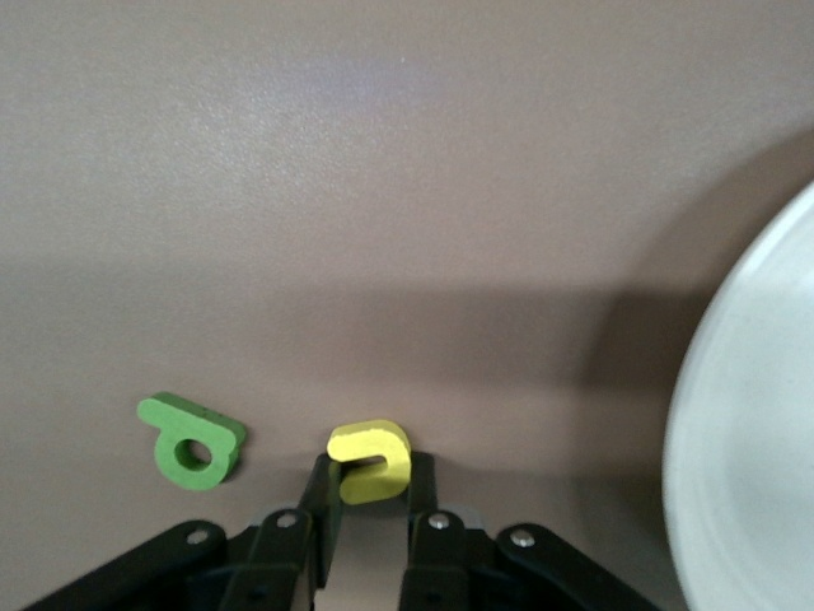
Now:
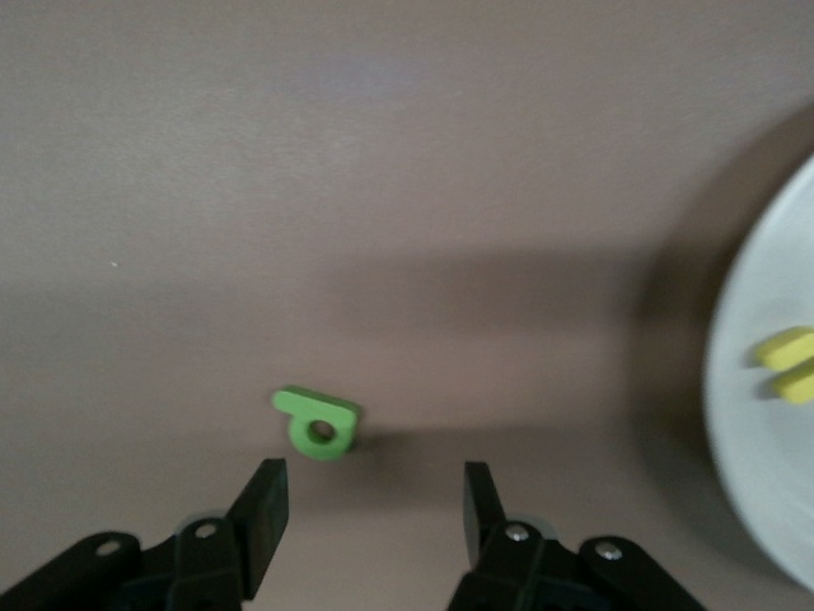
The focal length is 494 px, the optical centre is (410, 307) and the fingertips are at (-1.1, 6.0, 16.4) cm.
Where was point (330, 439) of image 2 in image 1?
[203, 465]
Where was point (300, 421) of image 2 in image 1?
[169, 439]
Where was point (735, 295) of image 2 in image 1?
[708, 341]
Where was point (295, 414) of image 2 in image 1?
[163, 429]
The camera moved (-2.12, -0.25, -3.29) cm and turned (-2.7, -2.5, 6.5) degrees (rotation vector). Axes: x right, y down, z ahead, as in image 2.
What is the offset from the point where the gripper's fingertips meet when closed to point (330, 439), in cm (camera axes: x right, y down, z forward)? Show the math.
Same point in image 1: (203, 465)
Lens distortion: small
Without the rotation = (203, 465) rotated by (2.7, 2.5, -6.5) degrees = (248, 458)
Disparity in x = 248 − 330 = -82 px
Pixels from centre = 248 − 410 = -162 px
Depth = (focal length × move right − pixels from centre × move ahead) / disparity = (494 × (-2.12) − (-162) × (-3.29)) / (-82) = (-1047.28 − 532.98) / (-82) = -1580.26 / (-82) = 19.3 cm
Right of the camera = (x − centre x) × depth / focal length = (330 − 410) × 19.3 / 494 = -3.1 cm
Down from the camera = (y − centre y) × depth / focal length = (439 − 307) × 19.3 / 494 = 5.2 cm
Offset = (right, down, depth) − fingertips = (-3.1, 5.2, 19.3) − (-1.1, 6.0, 16.4) = (-2.0, -0.8, 2.9) cm
Would the fingertips close on that exact spot? no
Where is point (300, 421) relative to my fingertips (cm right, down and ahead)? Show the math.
Same point in image 1: (169, 439)
Lens distortion: small
Without the rotation = (169, 439) rotated by (2.7, 2.5, -6.5) degrees = (212, 436)
Disparity in x = 212 − 300 = -88 px
Pixels from centre = 212 − 410 = -198 px
Depth = (focal length × move right − pixels from centre × move ahead) / disparity = (494 × (-2.12) − (-198) × (-3.29)) / (-88) = (-1047.28 − 651.42) / (-88) = -1698.7 / (-88) = 19.3 cm
Right of the camera = (x − centre x) × depth / focal length = (300 − 410) × 19.3 / 494 = -4.3 cm
Down from the camera = (y − centre y) × depth / focal length = (421 − 307) × 19.3 / 494 = 4.5 cm
Offset = (right, down, depth) − fingertips = (-4.3, 4.5, 19.3) − (-1.1, 6.0, 16.4) = (-3.2, -1.5, 2.9) cm
Would the fingertips close on that exact spot? no
